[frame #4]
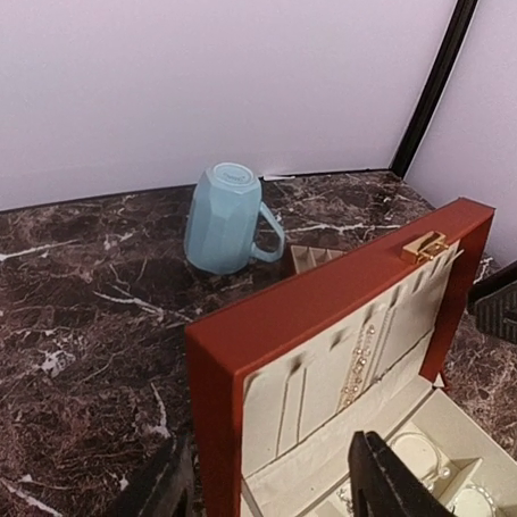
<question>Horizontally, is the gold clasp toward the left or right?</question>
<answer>right</answer>
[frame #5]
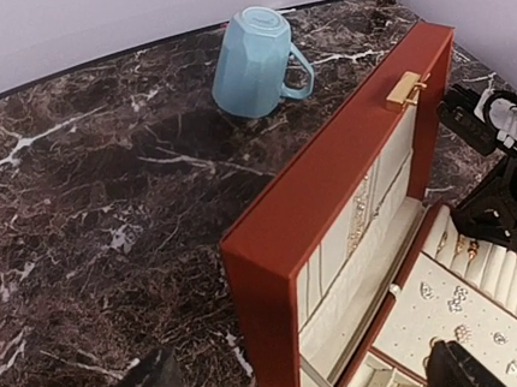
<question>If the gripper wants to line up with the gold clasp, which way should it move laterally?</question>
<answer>right</answer>
